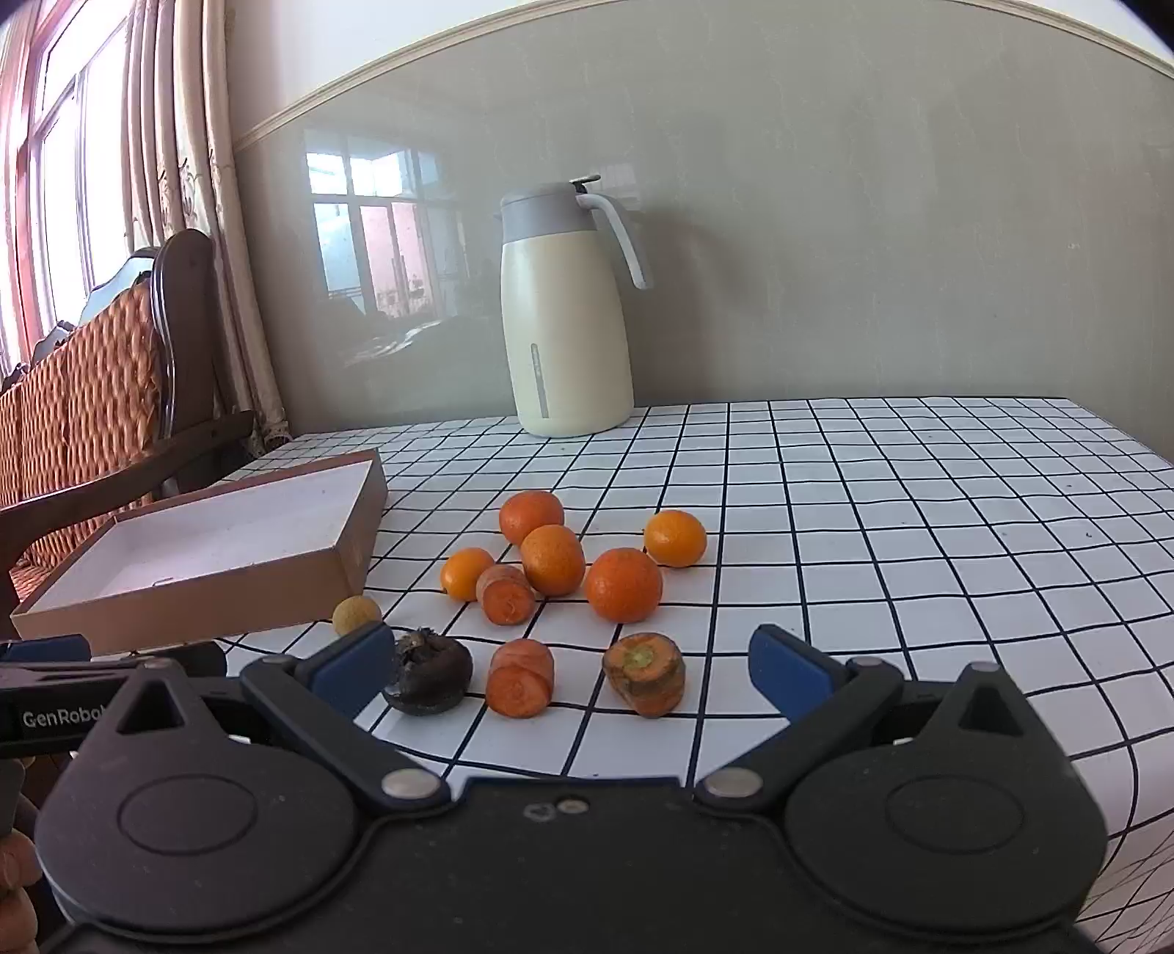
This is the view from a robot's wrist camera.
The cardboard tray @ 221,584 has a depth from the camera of 11.3 inches.
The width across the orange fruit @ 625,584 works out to 1.5 inches.
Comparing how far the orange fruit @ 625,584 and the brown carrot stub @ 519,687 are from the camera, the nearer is the brown carrot stub.
